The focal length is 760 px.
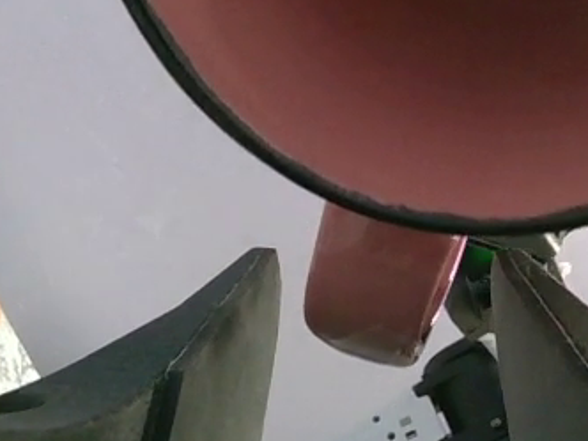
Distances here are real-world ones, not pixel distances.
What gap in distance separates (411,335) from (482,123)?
0.033 m

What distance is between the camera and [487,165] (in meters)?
0.099

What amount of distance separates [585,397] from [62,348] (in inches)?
34.40

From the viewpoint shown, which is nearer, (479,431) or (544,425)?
(544,425)

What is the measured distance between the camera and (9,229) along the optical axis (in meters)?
0.857

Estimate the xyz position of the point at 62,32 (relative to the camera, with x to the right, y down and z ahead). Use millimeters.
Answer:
(-234, -195, 809)

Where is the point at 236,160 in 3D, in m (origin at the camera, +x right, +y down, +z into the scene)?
(-0.059, -0.067, 0.854)

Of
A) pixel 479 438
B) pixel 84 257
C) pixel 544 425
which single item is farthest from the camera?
pixel 84 257

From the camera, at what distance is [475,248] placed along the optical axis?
34.0cm

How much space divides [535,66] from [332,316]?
0.169ft

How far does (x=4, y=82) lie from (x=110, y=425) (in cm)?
81.8

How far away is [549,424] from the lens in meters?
0.089

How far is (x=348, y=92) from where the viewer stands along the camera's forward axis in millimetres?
106

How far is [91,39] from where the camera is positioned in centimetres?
81.1

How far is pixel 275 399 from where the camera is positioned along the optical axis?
925mm

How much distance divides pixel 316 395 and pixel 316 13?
849 mm

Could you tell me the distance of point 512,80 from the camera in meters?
0.116

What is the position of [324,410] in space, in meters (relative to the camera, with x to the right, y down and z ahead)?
(0.041, 0.224, 0.932)

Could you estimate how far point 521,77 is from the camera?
0.117m

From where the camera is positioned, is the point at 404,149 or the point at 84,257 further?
the point at 84,257

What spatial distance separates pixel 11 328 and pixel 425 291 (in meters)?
0.762

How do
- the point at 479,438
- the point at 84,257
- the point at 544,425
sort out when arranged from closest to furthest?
the point at 544,425 → the point at 479,438 → the point at 84,257
